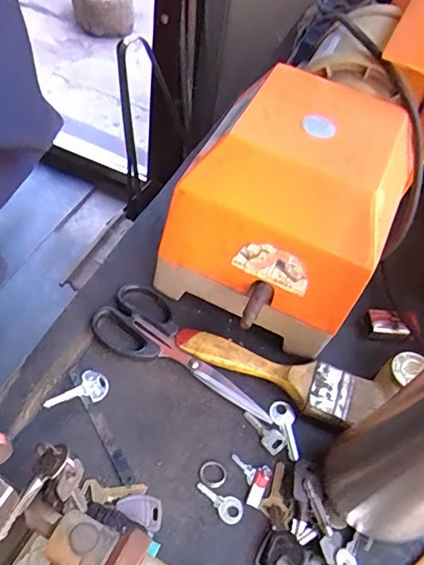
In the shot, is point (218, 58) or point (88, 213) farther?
point (88, 213)

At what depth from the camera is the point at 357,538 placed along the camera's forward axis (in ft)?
1.155

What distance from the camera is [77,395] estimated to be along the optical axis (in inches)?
14.80

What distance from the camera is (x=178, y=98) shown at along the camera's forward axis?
4.160 feet

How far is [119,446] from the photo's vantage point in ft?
1.181

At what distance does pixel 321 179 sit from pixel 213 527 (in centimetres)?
25.1

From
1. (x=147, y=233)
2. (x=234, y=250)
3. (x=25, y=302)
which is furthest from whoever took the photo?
(x=25, y=302)

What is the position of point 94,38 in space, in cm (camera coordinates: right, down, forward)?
(-48.8, -97.6, 207.7)

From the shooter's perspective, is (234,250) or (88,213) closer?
(234,250)

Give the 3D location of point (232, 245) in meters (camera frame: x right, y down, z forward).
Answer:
(0.014, -0.026, 0.379)

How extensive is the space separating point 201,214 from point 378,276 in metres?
0.229

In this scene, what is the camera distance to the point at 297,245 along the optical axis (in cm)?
35.7

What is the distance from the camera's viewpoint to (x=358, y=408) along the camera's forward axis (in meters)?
0.407

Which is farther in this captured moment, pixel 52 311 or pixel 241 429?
pixel 52 311

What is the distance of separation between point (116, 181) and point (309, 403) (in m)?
1.227

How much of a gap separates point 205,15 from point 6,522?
1.114 m

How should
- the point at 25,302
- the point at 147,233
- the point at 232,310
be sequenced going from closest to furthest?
the point at 232,310
the point at 147,233
the point at 25,302

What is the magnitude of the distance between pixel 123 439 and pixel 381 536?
193 mm

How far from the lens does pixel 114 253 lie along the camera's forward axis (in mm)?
471

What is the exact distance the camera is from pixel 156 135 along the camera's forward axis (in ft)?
4.091

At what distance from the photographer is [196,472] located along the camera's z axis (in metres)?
0.360

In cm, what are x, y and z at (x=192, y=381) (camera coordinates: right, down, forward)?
(-1.7, 8.4, 40.6)
